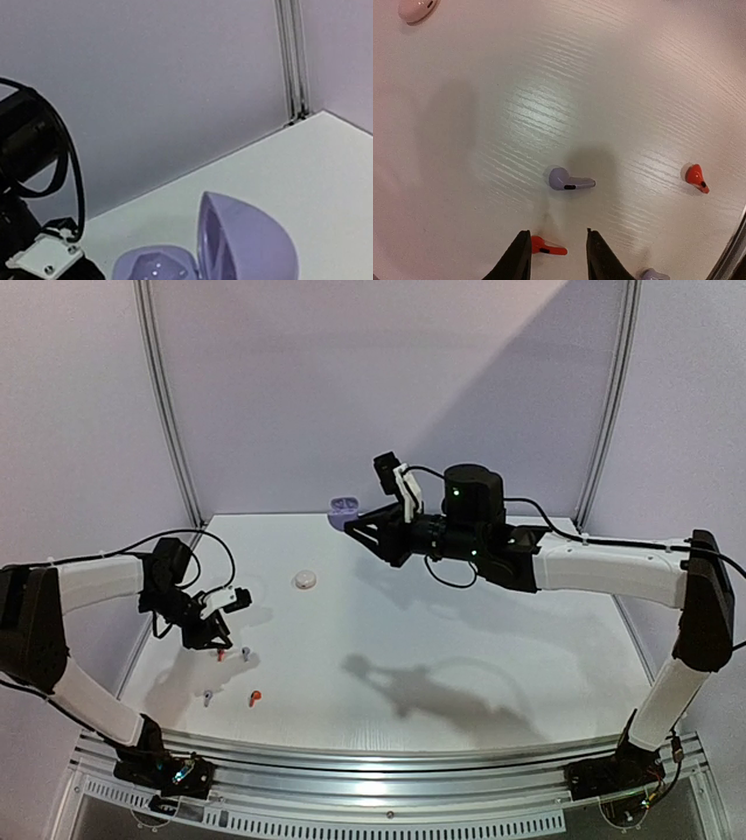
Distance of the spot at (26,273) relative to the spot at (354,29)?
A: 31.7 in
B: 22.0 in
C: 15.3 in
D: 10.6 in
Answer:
B
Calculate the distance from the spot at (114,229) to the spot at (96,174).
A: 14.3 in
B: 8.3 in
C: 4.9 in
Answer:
C
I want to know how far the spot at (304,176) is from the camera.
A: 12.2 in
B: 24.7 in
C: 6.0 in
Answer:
B
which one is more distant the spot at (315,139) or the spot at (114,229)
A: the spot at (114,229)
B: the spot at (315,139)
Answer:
B
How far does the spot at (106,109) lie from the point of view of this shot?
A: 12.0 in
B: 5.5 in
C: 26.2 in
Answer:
C
